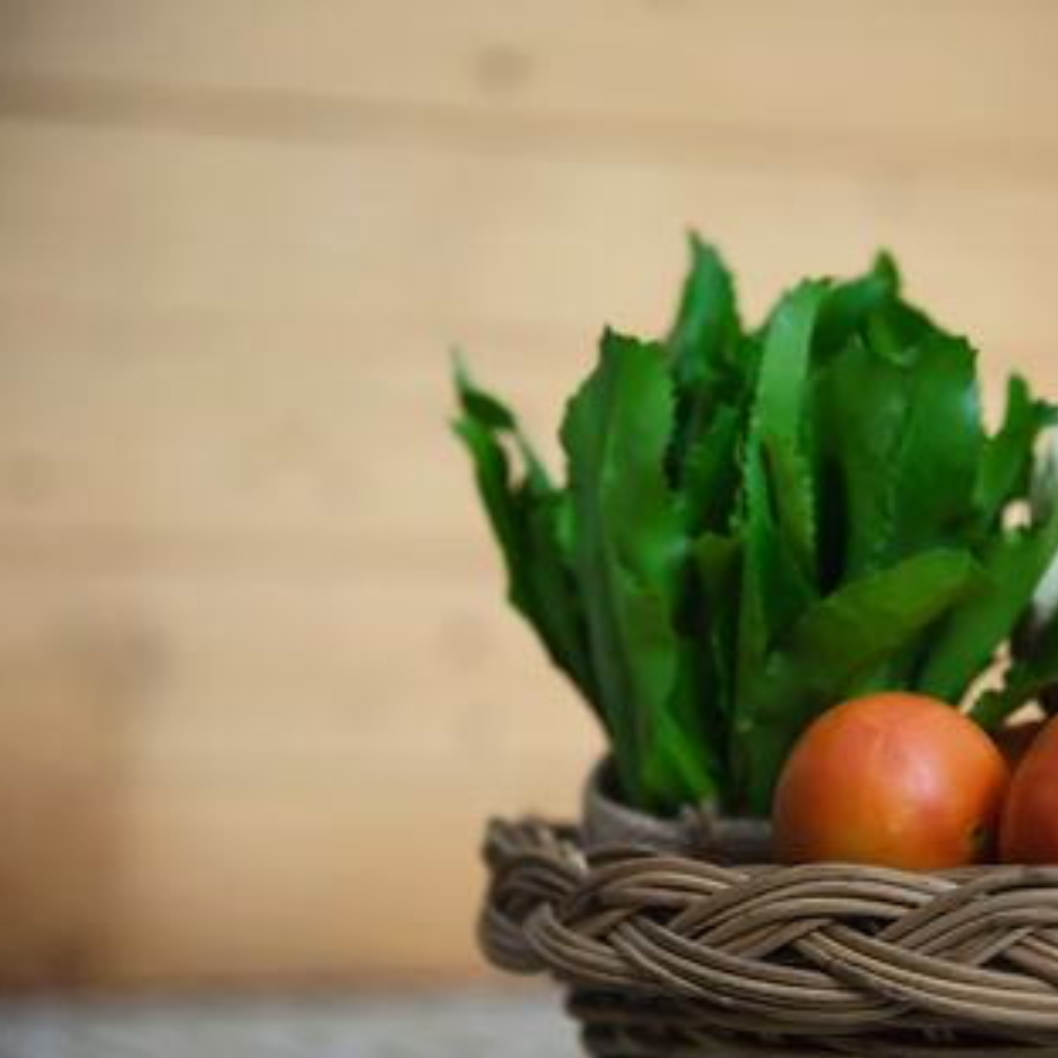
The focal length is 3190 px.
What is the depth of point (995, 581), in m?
0.877
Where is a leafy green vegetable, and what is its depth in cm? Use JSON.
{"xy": [785, 534], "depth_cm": 87.7}
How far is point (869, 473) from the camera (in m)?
0.892
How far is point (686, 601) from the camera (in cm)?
90.4
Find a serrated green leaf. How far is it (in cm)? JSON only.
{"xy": [632, 567], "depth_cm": 89.3}
